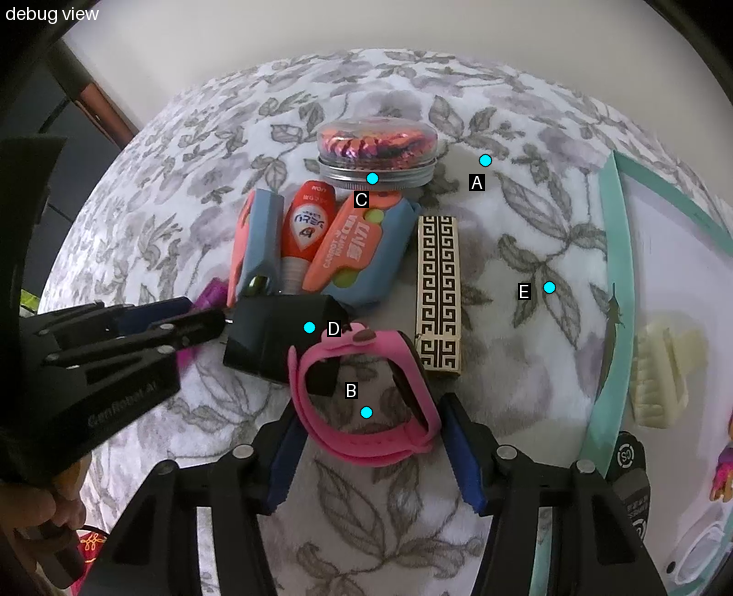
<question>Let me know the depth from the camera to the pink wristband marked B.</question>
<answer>Roughly 12.5 cm.</answer>
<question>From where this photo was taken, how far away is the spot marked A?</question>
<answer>Roughly 15.5 cm.</answer>
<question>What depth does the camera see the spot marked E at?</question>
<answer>Roughly 12.5 cm.</answer>
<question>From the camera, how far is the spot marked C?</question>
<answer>Roughly 12.9 cm.</answer>
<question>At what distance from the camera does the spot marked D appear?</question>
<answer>Roughly 11.3 cm.</answer>
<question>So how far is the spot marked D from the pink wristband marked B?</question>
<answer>Roughly 4.7 cm.</answer>
